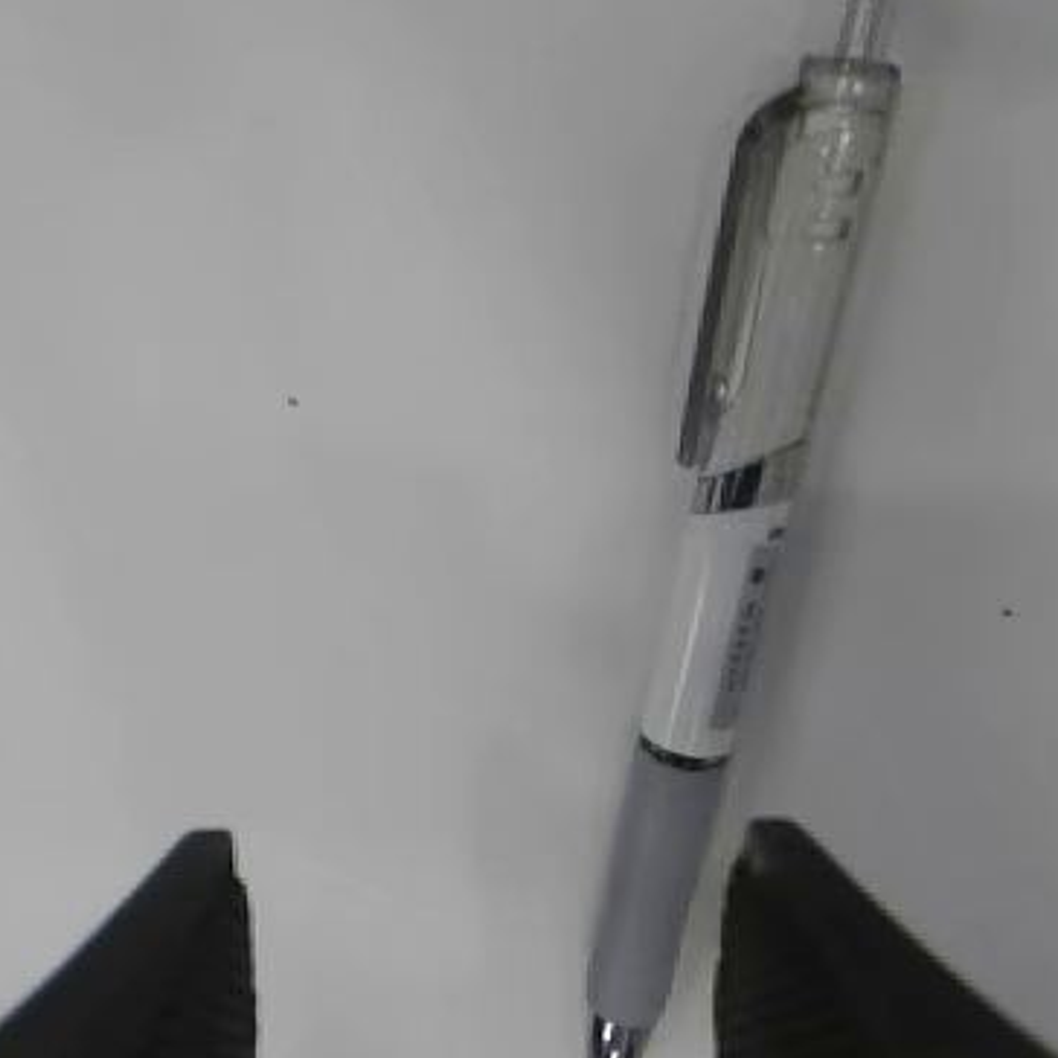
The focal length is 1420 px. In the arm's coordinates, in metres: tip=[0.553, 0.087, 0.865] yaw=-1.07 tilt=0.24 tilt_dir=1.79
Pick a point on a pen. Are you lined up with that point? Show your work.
Pen: at (733, 594)
Where the gripper would land: (588, 577)
Offset right in the picture ~ 0.019 m
Offset up in the picture ~ 0.003 m
Picture right, in the arm's axes = (cos(yaw), sin(yaw)) = (cos(-1.07), sin(-1.07)) = (0.480, -0.877)
Picture up, in the arm's axes = (-sin(yaw), cos(yaw)) = (0.877, 0.480)
Move = offset right * picture right + offset up * picture up = 0.019 * (0.480, -0.877) + 0.003 * (0.877, 0.480) = (0.012, -0.015) m
Goal = tip + move = (0.553, 0.087) + (0.012, -0.015) = (0.565, 0.072) m
Distance to move = sqrt(0.012**2 + (-0.015)**2) = 0.019 m
Lined up (within 0.02 m)? 0.019 < 0.02, so yes
